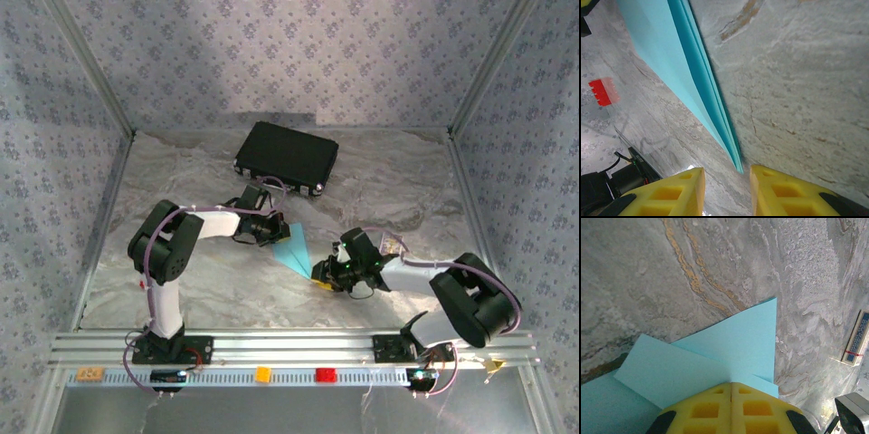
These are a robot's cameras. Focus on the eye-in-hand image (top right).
Operator: How far away does the red brick at pixel x=603, y=91 sit from the point where this was shot? [millimeters]
Robot: 419
Operator: Which is nearer to the camera, would you say: point x=624, y=152 or point x=773, y=147?
Robot: point x=773, y=147
Operator: between point x=668, y=116 and point x=704, y=31 which is further from camera
Robot: point x=668, y=116
Operator: What's farther from the viewpoint: point x=652, y=86 or point x=628, y=117?
Robot: point x=628, y=117
Operator: What's the distance from my viewpoint to point x=732, y=26? [millimeters]
Robot: 68
